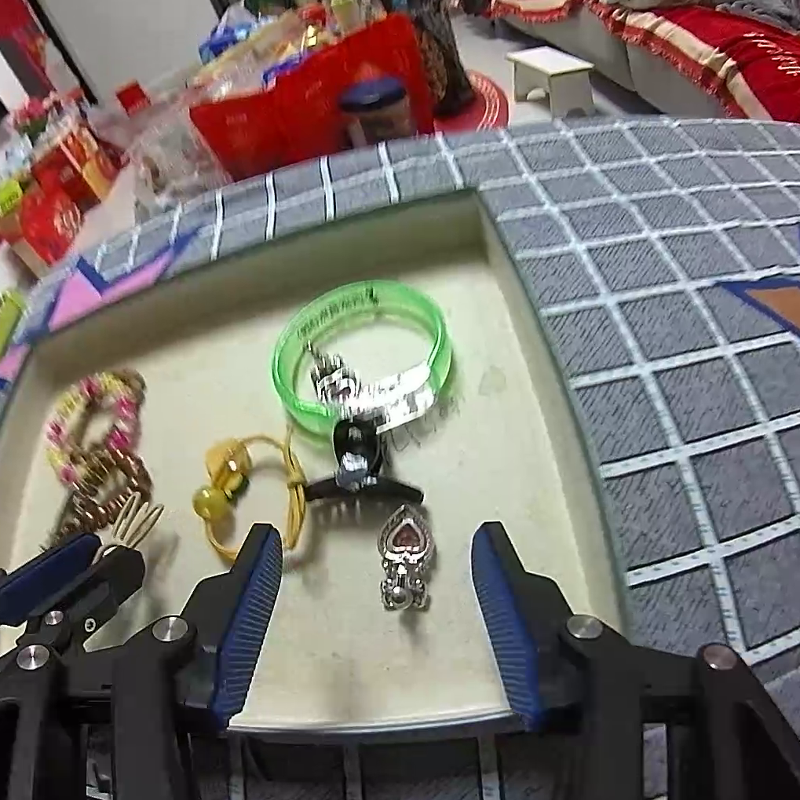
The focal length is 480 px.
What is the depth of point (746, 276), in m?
0.179
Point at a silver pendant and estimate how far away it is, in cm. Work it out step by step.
Location: (407, 543)
Opposite edges: (382, 558), (433, 556)
Size in pixels = √((433 - 382)² + (558 - 556)²) = 51 px
Physical size ≈ 1.7 cm
Distance from the camera = focal length · physical size / size in pixels = 480 · 1.7 / 51 = 16.0 cm
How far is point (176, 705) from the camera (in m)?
0.061
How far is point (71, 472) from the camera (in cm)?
21.4
